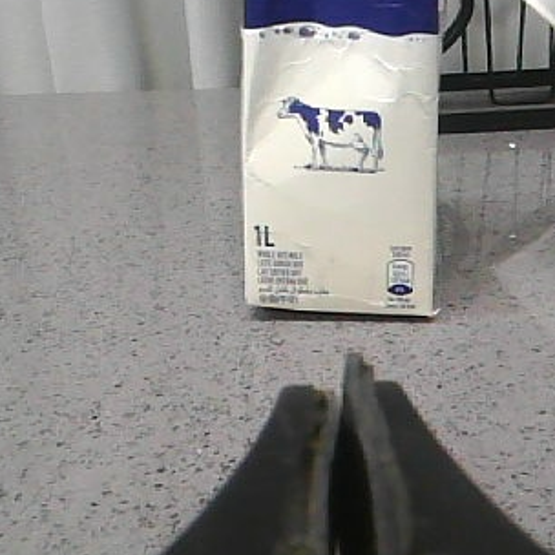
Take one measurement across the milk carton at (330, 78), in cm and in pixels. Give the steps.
Real span: about 6.9 cm
Edges: (243, 78), (437, 78)
Apparent span = 437 - 243 = 194 px
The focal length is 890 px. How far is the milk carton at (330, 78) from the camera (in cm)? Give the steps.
Distance from the camera = focal length * real span / apparent span = 890 * 6.9 / 194 = 31.7 cm
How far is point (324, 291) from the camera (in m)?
0.35
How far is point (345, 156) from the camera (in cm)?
32.6
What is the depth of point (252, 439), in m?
0.28
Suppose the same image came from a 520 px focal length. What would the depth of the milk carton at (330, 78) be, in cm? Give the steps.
Distance from the camera = focal length * real span / apparent span = 520 * 6.9 / 194 = 18.5 cm
